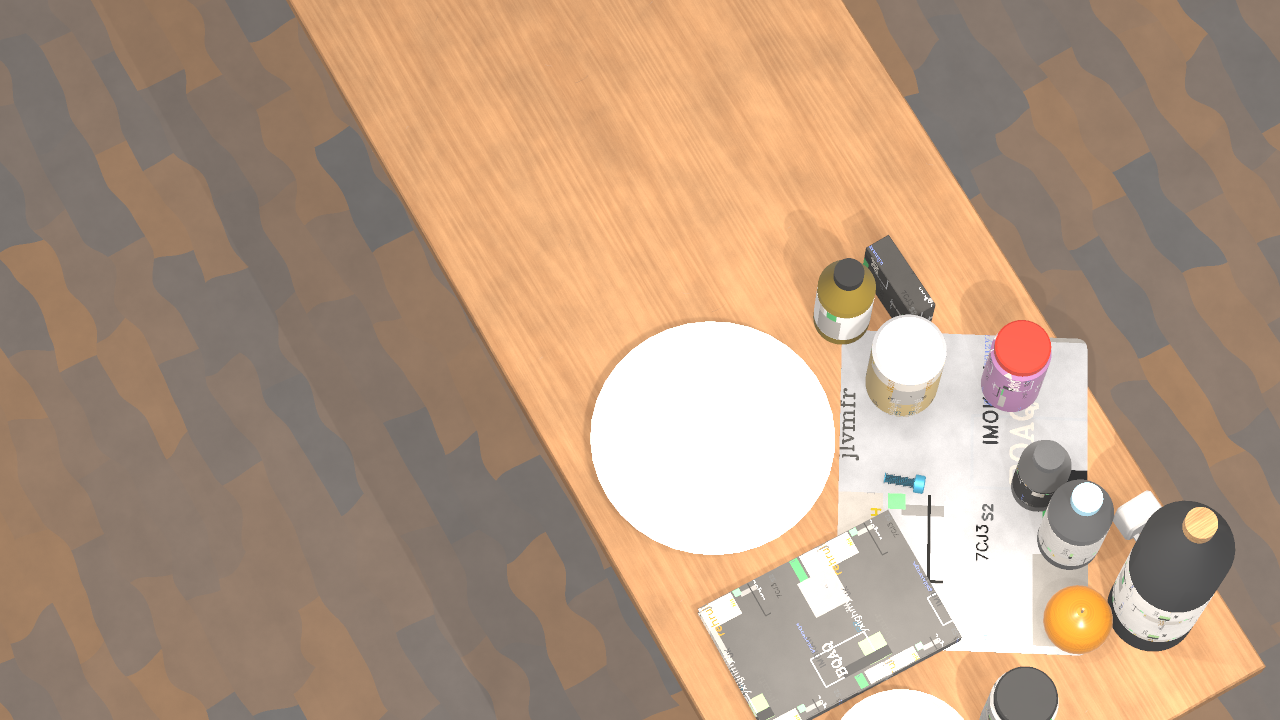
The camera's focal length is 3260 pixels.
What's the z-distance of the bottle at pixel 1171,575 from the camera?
about 3.00 m

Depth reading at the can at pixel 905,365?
about 3.21 m

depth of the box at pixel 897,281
about 3.28 m

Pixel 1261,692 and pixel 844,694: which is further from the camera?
pixel 1261,692

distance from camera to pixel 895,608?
about 3.23 m

